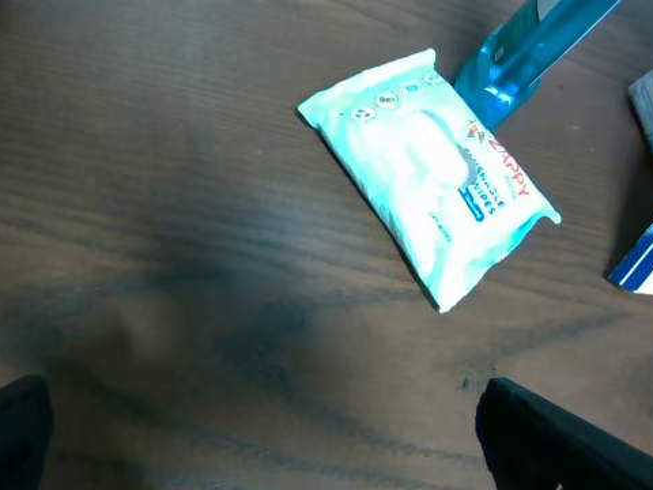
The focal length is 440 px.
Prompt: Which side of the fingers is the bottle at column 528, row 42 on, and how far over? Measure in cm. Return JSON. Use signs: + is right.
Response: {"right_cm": 13.7}

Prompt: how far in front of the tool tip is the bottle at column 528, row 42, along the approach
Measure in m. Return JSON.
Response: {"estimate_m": 0.177}

